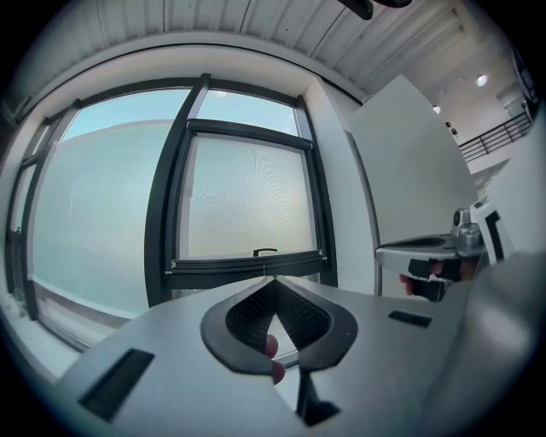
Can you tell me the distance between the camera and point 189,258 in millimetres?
544

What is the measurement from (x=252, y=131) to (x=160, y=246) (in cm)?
77.8

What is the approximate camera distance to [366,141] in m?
0.502

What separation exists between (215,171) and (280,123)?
0.724 metres

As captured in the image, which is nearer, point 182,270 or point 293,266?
point 182,270

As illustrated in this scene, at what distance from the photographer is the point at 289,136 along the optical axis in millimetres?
812

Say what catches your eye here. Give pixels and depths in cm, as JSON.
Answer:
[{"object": "handle", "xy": [256, 253], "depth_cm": 64.2}]

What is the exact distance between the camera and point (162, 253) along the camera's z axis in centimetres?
43.2

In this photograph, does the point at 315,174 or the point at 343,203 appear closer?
the point at 343,203

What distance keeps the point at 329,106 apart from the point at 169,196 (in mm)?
1140

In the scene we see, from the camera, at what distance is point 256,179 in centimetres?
76.4

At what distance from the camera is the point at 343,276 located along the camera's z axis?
2.139 feet

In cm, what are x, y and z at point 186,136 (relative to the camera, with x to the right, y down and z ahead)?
(-49.5, -45.3, 57.2)

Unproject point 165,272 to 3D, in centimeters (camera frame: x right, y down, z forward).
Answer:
(-46.0, 23.9, 42.6)

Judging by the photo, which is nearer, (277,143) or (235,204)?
(235,204)

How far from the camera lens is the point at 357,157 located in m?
0.600

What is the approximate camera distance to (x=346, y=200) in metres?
0.659

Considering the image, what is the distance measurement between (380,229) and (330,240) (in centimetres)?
30.7
